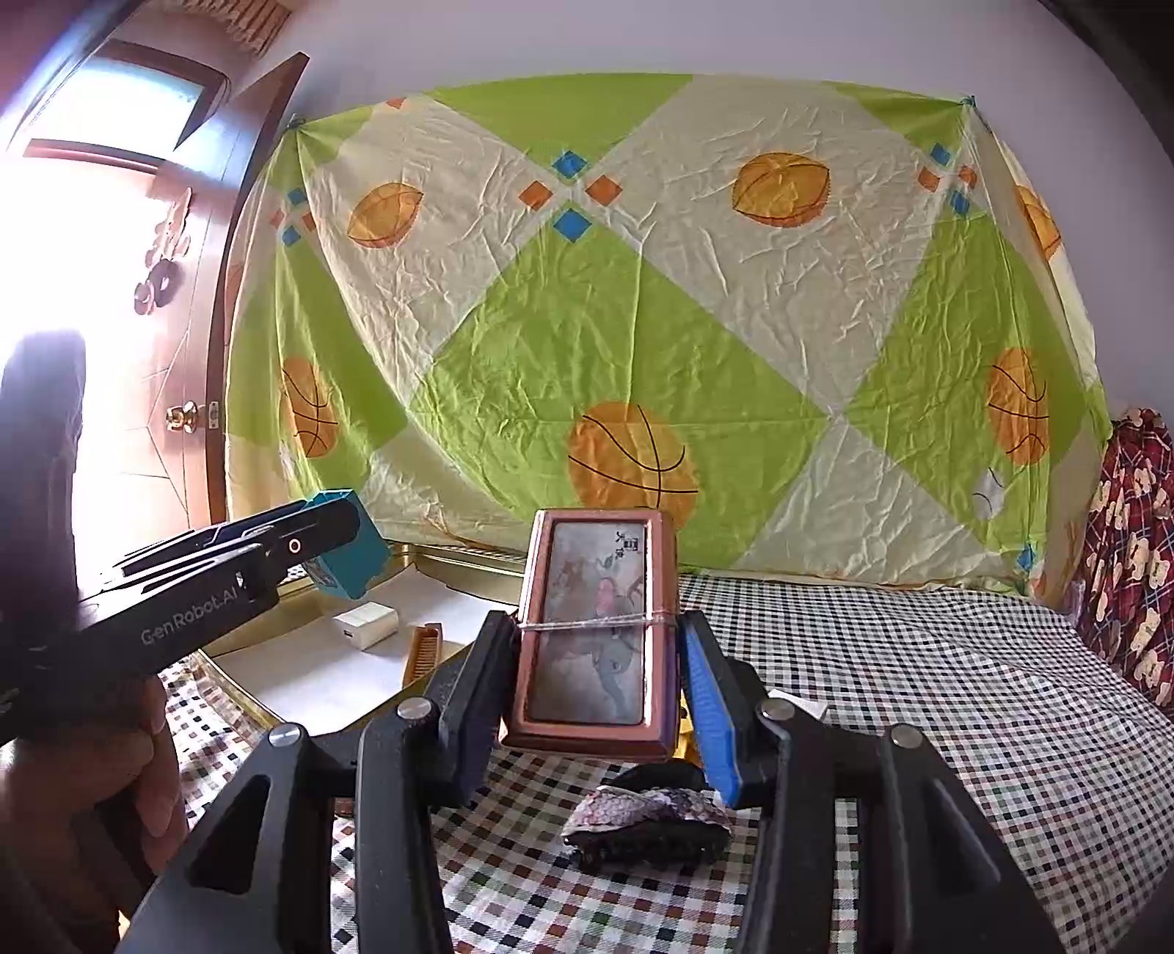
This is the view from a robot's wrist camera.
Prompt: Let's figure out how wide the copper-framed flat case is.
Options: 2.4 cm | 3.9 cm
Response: 3.9 cm

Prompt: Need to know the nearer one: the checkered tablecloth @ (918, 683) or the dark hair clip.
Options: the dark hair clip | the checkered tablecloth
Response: the dark hair clip

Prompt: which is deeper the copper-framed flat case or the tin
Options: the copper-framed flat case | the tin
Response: the tin

